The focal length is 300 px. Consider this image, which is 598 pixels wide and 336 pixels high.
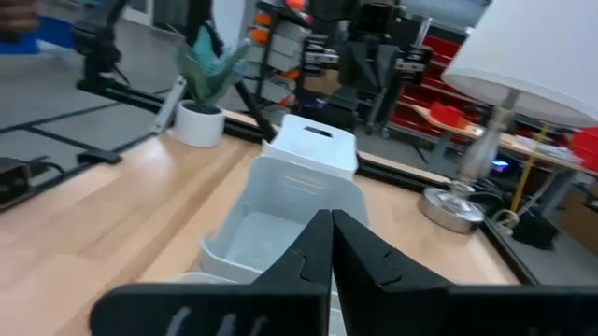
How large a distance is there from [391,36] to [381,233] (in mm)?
309

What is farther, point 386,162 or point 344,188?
point 386,162

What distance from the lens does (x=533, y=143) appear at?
7.684 ft

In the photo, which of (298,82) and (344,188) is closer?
(344,188)

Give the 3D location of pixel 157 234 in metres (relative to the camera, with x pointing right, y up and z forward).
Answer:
(-0.178, -0.081, 0.374)

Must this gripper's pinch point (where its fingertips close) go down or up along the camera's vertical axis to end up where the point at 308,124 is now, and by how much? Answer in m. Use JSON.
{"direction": "up", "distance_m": 0.102}

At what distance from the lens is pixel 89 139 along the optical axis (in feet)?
7.13

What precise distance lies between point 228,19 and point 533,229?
431.4cm

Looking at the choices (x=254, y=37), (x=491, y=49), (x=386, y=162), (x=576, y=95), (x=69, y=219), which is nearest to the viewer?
(x=69, y=219)

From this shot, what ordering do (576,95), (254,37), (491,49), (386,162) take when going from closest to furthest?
(576,95), (491,49), (386,162), (254,37)

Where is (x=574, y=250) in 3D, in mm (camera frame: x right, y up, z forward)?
(2315, -689, 2546)

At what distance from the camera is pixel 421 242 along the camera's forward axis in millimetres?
527

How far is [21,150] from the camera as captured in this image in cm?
184.8

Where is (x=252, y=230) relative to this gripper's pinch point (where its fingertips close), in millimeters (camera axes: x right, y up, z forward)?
(-70, -56, 264)

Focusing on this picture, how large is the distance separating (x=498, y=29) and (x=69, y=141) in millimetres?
2497

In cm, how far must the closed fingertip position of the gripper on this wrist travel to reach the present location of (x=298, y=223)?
30.1

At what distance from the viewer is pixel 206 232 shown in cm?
40.1

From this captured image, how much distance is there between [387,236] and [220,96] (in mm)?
412

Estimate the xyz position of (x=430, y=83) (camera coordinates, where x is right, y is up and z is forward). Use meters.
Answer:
(1.524, 1.016, 3.567)

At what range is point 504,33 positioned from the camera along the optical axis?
0.47 m

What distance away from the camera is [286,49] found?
2377mm

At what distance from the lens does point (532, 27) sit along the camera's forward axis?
448 millimetres

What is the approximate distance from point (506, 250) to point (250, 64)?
90.14 inches

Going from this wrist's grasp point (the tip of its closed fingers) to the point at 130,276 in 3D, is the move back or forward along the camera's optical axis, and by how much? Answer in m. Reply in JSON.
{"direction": "forward", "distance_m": 0.200}

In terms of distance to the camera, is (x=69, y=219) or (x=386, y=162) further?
(x=386, y=162)

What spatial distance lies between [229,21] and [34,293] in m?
4.64

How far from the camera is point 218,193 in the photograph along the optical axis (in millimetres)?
492
